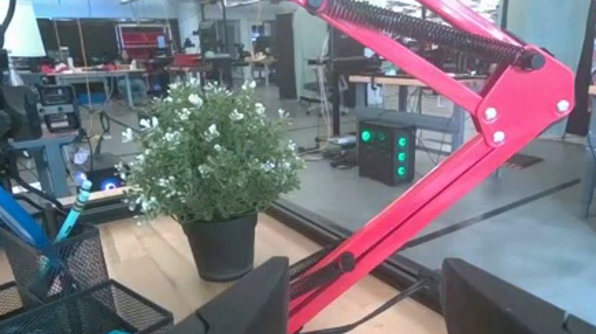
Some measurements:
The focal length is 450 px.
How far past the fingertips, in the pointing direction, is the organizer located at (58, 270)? About 26.5 centimetres.
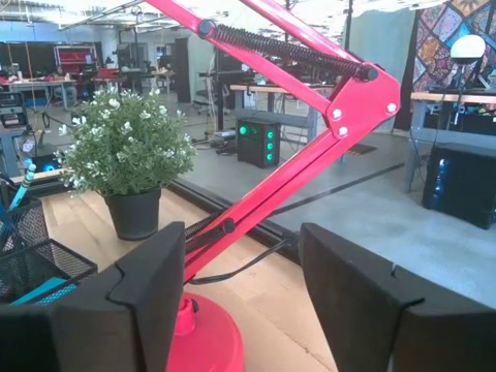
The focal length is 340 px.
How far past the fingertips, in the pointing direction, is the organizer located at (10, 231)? About 26.0 centimetres.
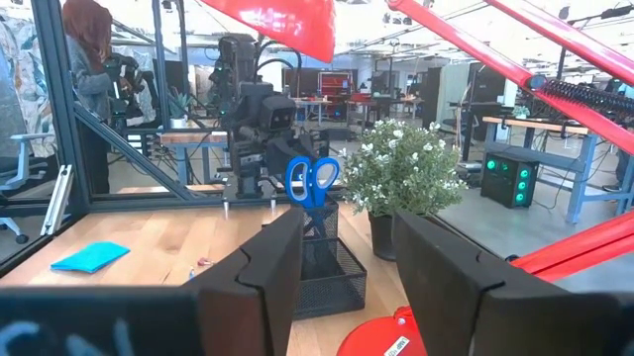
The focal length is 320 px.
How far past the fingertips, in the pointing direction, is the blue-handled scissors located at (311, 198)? About 32.3 centimetres.
